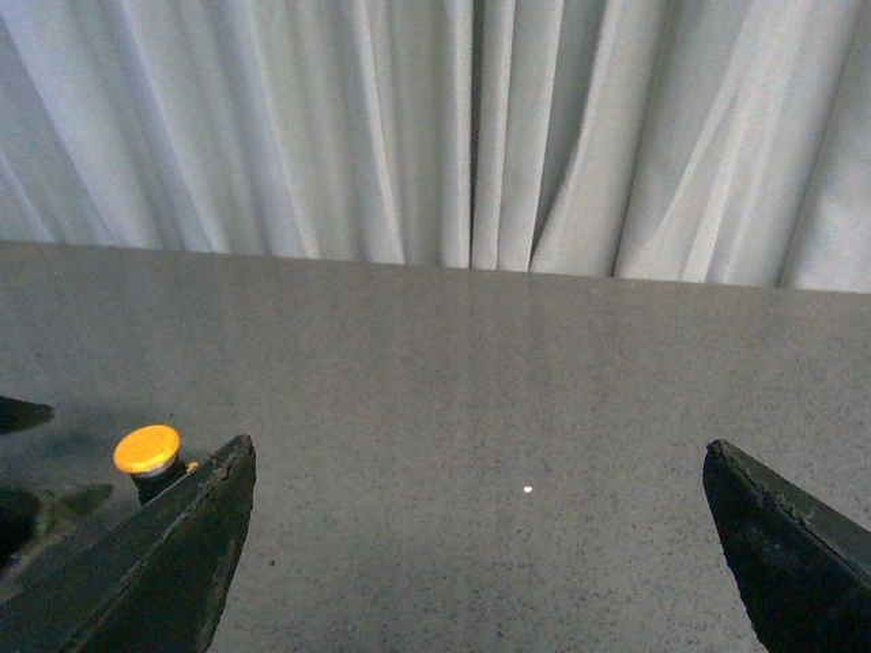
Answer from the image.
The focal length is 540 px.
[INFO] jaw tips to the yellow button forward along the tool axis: 168 mm.
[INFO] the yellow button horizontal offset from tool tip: Left by 180 mm.
